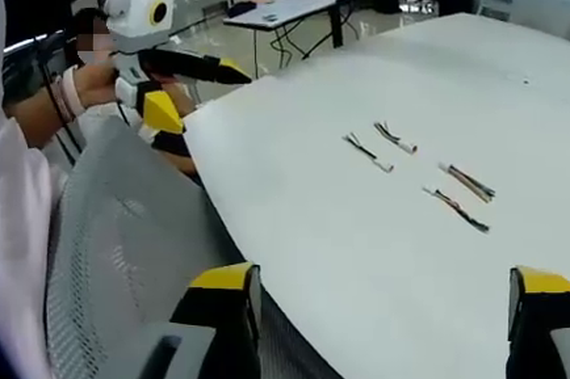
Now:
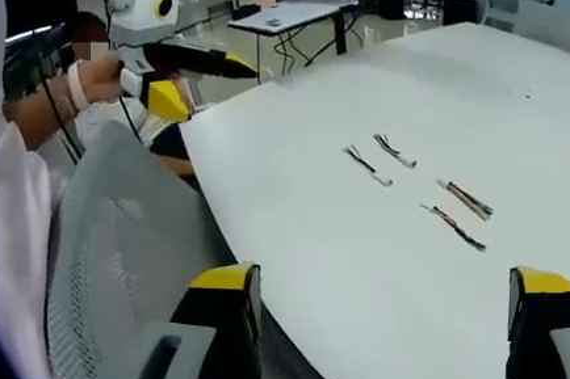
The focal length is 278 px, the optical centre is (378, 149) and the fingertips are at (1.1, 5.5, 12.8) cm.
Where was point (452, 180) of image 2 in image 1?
[453, 164]
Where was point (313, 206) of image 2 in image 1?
[314, 195]
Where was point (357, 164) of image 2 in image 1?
[357, 151]
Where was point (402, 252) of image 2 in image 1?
[405, 236]
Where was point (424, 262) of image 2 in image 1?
[428, 246]
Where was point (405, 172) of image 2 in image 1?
[406, 157]
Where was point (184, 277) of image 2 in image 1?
[187, 270]
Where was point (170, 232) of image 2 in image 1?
[171, 226]
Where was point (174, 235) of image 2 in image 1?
[175, 229]
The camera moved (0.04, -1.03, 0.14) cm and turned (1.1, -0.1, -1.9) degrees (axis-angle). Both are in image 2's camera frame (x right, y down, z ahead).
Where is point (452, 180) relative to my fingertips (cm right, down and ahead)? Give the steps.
Match in image 1: (453, 164)
Lens distortion: small
Corrected for the turn = (453, 164) rotated by (-1.1, 0.1, 1.9) degrees = (453, 172)
Shift in y = 172 - 180 = -8 px, too small to triangulate
Estimated depth ≈ 34.4 cm
Right of the camera ≈ 9.4 cm
Down from the camera ≈ 4.0 cm
From the fingertips = (right, down, depth) - fingertips = (9.4, 4.0, 34.4) - (1.1, 5.5, 12.8) = (8.3, -1.5, 21.6) cm
Between the fingers? no
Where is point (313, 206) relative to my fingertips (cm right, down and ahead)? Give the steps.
Match in image 1: (314, 195)
Lens distortion: small
Corrected for the turn = (314, 195) rotated by (-1.1, 0.1, 1.9) degrees = (313, 198)
Shift in y = 198 - 206 = -8 px, too small to triangulate
Estimated depth ≈ 31.6 cm
Right of the camera ≈ -7.7 cm
Down from the camera ≈ 6.7 cm
From the fingertips = (right, down, depth) - fingertips = (-7.7, 6.7, 31.6) - (1.1, 5.5, 12.8) = (-8.8, 1.2, 18.8) cm
Between the fingers? no
